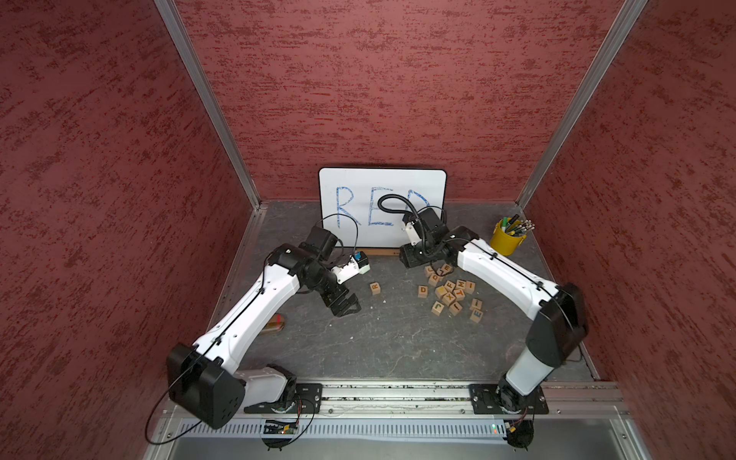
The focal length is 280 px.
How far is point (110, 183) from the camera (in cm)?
58.5
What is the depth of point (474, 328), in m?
0.885
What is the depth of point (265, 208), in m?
1.235
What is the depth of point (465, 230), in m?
0.612
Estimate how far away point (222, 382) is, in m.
0.391
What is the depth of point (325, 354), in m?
0.833
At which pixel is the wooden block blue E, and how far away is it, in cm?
(476, 315), 88.6 cm
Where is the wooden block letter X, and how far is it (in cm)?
(448, 299), 91.5 cm
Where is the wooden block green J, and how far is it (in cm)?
(437, 306), 90.1 cm
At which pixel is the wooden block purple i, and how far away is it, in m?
(455, 307), 0.901 m
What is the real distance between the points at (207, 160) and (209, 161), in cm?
1.6
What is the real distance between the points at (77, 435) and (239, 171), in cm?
84.7
